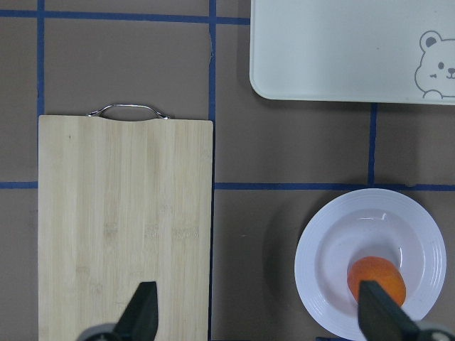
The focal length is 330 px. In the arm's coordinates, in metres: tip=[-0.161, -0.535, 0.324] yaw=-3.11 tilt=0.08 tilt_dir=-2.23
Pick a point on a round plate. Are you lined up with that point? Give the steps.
Round plate: at (372, 222)
Going straight down, the gripper lands at: (227, 200)
Error right in the image: about 0.214 m
Error up in the image: about -0.036 m
Image right, in the arm's axes = (cos(yaw), sin(yaw)) = (cos(-3.11), sin(-3.11)) = (-1.000, -0.032)
Image up, in the arm's axes = (-sin(yaw), cos(yaw)) = (0.032, -1.000)
Move = error right * image right + error up * image up = 0.214 * (-1.000, -0.032) + (-0.036) * (0.032, -1.000) = (-0.215, 0.029) m
Target = tip + move = (-0.161, -0.535) + (-0.215, 0.029) = (-0.376, -0.506) m
Length of the move = sqrt((-0.215)^2 + 0.029^2) = 0.217 m
Lined up (within 0.02 m)? 0.217 >= 0.02, so no
